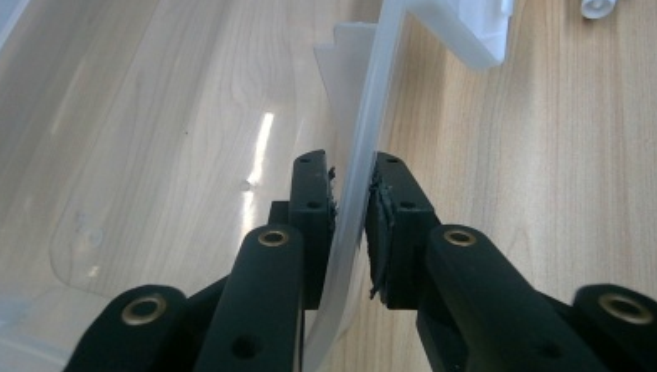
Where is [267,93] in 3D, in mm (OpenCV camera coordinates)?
(-36, -54, 211)

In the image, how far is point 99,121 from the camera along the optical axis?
225mm

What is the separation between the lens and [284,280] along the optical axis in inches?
2.54

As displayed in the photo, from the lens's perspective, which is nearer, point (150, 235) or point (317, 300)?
point (317, 300)

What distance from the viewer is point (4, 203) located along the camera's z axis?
0.711 ft

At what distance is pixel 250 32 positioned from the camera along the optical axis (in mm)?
229

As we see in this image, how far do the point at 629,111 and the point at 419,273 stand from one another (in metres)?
0.163

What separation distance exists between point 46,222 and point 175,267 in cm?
9.1

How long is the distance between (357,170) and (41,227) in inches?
8.35

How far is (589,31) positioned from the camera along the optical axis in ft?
0.628

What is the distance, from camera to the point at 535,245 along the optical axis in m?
0.162

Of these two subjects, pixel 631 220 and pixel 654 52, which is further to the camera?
pixel 654 52

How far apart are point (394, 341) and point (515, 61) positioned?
0.154m

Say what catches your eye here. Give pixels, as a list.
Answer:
- thin clear wall (367, 113)

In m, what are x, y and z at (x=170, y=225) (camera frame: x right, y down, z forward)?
(-0.085, 0.021, 0.194)

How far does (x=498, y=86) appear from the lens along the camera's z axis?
7.47 inches

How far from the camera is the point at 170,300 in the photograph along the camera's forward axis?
0.202ft

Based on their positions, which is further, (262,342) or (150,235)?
(150,235)
